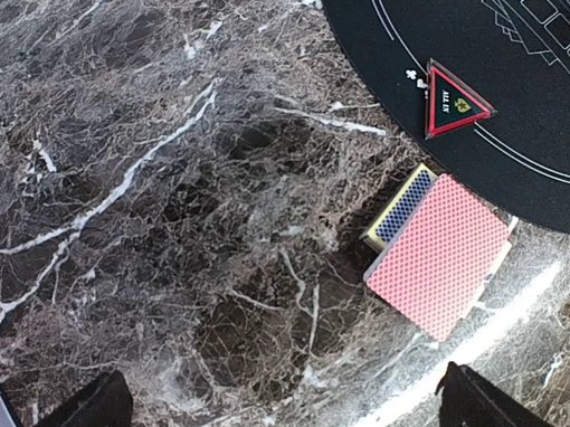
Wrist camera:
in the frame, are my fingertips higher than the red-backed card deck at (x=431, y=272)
No.
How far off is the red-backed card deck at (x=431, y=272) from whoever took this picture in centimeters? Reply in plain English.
By my estimate, the red-backed card deck at (x=431, y=272) is 21.8 cm from the camera.
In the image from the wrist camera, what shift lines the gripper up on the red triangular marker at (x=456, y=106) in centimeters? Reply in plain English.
To point right at the red triangular marker at (x=456, y=106), I need to shift 13.8 cm to the right and 3.7 cm up.
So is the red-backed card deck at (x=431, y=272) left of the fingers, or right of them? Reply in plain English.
Aligning the TCP with the red-backed card deck at (x=431, y=272) requires a shift to the right.
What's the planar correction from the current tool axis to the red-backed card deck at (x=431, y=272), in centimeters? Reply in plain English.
In the tool frame, pointing the fingers straight at the red-backed card deck at (x=431, y=272) calls for a shift of 9.2 cm to the right and 4.6 cm down.
